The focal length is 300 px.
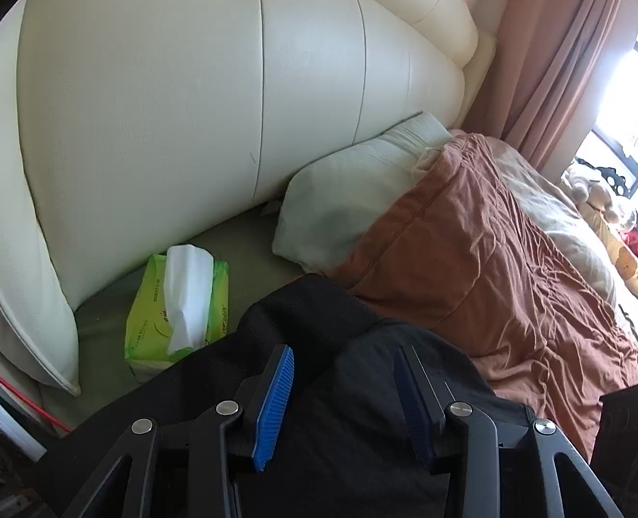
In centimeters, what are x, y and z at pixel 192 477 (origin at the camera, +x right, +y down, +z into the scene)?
(-2.9, 4.8, 4.8)

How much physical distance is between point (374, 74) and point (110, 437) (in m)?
0.547

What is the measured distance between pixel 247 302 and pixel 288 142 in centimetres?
19.7

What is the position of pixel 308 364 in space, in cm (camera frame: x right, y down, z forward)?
(-0.8, 7.2, 19.4)

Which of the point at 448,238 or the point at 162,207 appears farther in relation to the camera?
the point at 448,238

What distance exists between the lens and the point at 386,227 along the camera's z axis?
350 millimetres

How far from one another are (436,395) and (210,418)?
66 millimetres

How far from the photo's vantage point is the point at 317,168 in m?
0.394

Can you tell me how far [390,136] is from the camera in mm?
532

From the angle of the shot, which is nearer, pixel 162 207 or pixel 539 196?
pixel 162 207

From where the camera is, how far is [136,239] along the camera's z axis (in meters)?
0.244

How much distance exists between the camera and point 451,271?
33.5cm

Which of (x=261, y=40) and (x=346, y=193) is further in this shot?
(x=346, y=193)

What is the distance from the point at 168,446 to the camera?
61 millimetres

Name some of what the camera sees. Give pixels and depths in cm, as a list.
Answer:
- pale pillow (353, 202): 36.8 cm
- cream padded headboard (195, 87): 20.3 cm
- brown blanket (482, 269): 34.1 cm
- black pants (339, 403): 14.3 cm
- green tissue pack (176, 307): 21.4 cm

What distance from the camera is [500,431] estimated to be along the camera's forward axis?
62 mm

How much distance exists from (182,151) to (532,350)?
0.567m

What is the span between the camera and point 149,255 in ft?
0.900
